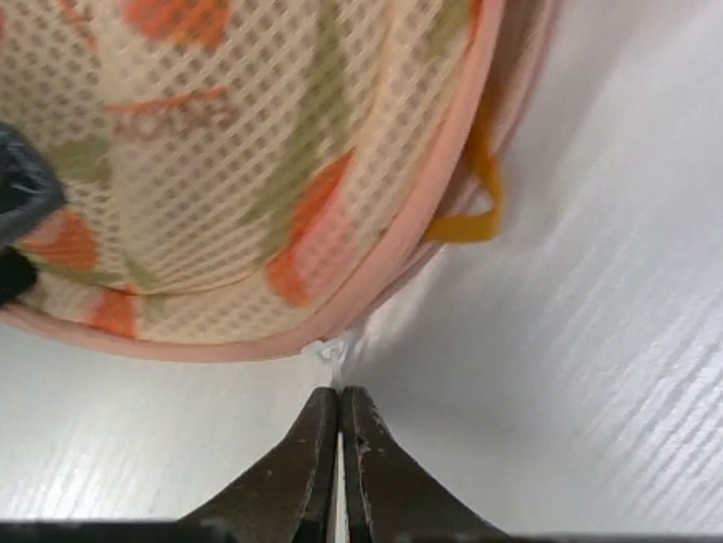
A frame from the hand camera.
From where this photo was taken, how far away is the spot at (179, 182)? 12.2cm.
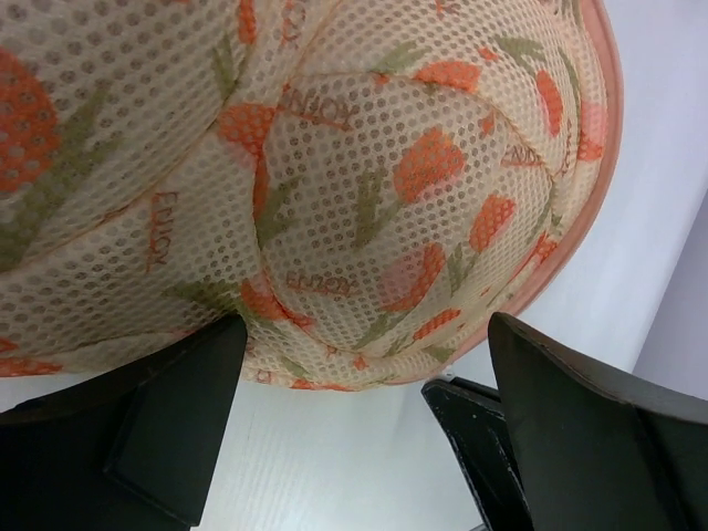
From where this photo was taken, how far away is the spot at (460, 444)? 21.3cm.
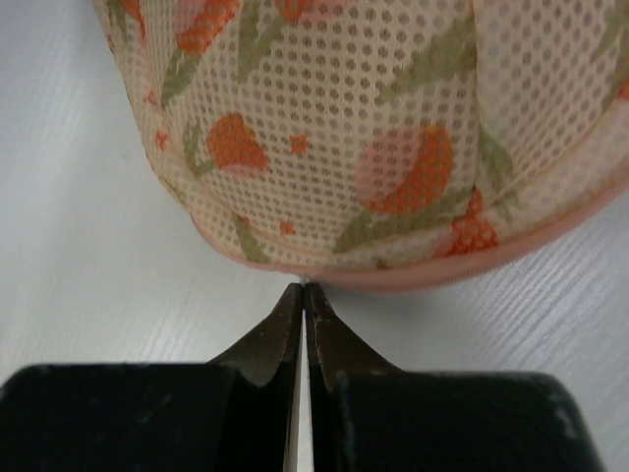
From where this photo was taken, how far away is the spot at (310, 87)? 10.4cm.
